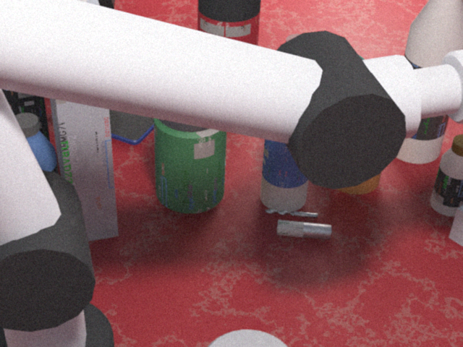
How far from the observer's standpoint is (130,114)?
1.135 metres

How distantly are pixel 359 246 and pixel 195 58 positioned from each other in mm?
436

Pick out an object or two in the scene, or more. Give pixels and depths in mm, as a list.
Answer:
- jar [189,166]: 929 mm

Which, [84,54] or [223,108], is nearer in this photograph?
[84,54]

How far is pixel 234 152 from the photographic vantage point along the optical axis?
1086 millimetres

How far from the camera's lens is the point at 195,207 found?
970 mm

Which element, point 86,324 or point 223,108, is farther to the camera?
point 86,324

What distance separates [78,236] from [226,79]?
192mm

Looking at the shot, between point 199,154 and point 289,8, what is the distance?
60.3 centimetres

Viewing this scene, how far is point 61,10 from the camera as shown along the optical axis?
1.814 feet

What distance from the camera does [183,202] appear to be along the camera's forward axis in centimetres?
96.4

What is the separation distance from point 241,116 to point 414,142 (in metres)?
0.498

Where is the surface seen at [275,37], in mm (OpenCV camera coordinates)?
(77, -234, 1345)

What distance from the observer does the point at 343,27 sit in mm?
1382

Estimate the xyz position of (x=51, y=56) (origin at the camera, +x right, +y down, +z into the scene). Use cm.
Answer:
(-12.6, -8.2, 54.5)

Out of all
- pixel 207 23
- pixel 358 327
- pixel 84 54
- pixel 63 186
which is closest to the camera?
pixel 84 54

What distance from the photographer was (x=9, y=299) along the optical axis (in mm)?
652

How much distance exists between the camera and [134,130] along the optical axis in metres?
1.105
